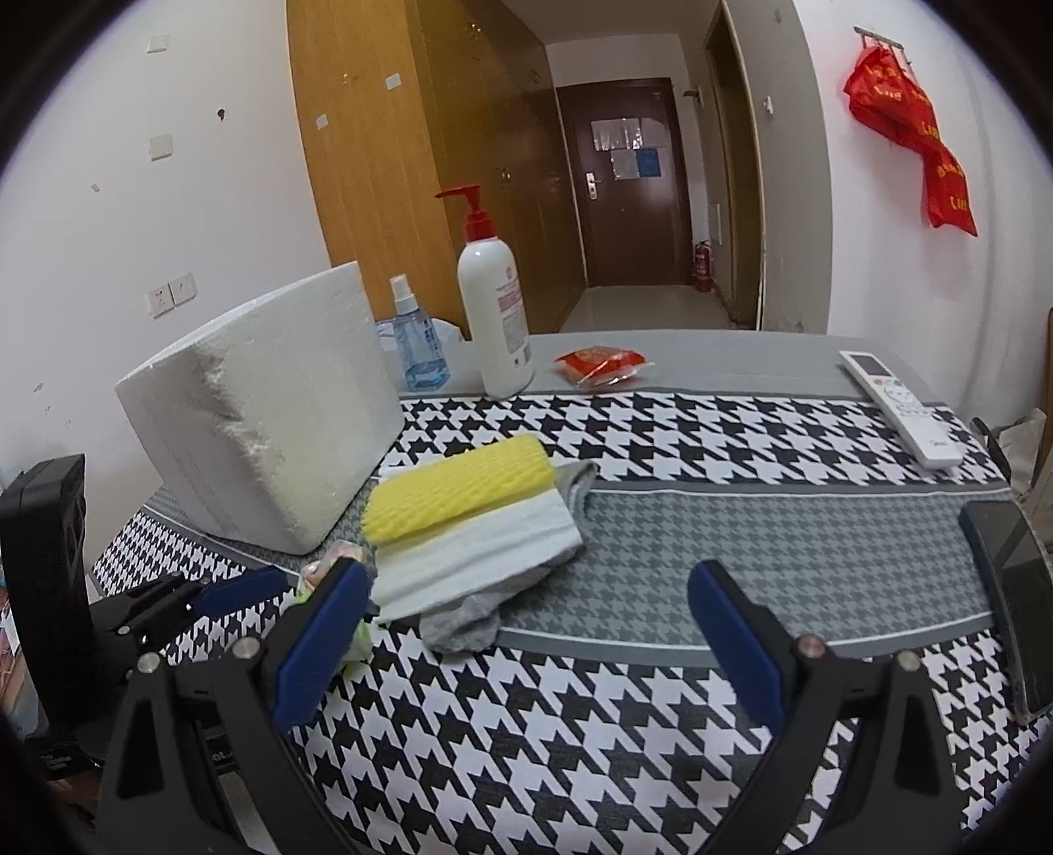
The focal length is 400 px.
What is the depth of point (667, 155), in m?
2.715
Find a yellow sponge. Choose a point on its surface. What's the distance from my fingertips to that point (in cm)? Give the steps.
Where the fingertips would meet: at (530, 559), depth ≈ 12.9 cm
Yellow sponge: at (502, 473), depth ≈ 22.6 cm
Ahead = object depth - fingertip depth = 22.6 - 12.9 = 9.7 cm
Right of the fingertips ≈ -1.5 cm
Down from the fingertips ≈ -2.3 cm
Total distance = √(ahead² + right² + down²) = √(9.7² + (-1.5)² + (-2.3)²) = 10.1 cm
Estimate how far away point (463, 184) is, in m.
1.334
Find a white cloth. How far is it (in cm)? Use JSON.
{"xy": [422, 574], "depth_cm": 19.9}
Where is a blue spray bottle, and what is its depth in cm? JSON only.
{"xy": [426, 369], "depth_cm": 42.4}
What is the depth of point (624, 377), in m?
0.349
